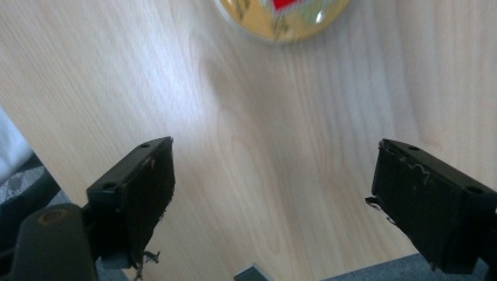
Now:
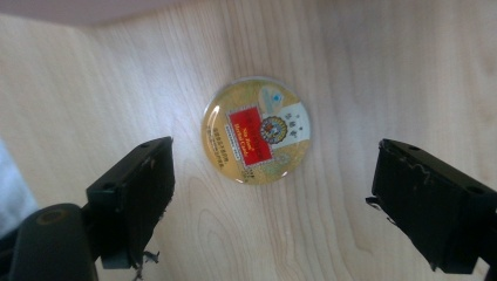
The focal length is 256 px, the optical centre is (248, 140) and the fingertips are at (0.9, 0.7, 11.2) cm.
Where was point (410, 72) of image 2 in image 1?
out of view
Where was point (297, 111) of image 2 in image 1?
out of view
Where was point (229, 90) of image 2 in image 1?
out of view
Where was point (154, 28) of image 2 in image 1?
out of view
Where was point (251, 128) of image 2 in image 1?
out of view
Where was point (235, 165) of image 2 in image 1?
[259, 14]
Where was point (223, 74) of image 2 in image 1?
out of view
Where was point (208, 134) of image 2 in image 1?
out of view
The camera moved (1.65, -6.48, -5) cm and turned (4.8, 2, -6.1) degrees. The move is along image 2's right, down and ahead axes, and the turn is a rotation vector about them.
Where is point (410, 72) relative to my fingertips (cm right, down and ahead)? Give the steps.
Match in image 1: out of view, so can't triangulate
Depth ≈ 18.0 cm
Right of the camera ≈ 11.6 cm
Down from the camera ≈ -4.9 cm
Offset = (right, down, depth) - fingertips = (11.6, -4.9, 18.0) - (0.9, 0.7, 11.2) = (10.7, -5.6, 6.8) cm
Would closing now pinch that exact spot? no
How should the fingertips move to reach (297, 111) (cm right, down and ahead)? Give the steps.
Match in image 1: out of view, so can't triangulate
Depth ≈ 16.1 cm
Right of the camera = (x - centre x) · depth / focal length = (297 - 248) · 16.1 / 256 = 3.1 cm
Down from the camera = (y - centre y) · depth / focal length = (111 - 140) · 16.1 / 256 = -1.8 cm
Offset = (right, down, depth) - fingertips = (3.1, -1.8, 16.1) - (0.9, 0.7, 11.2) = (2.2, -2.5, 4.9) cm
Would closing now pinch that exact spot? no
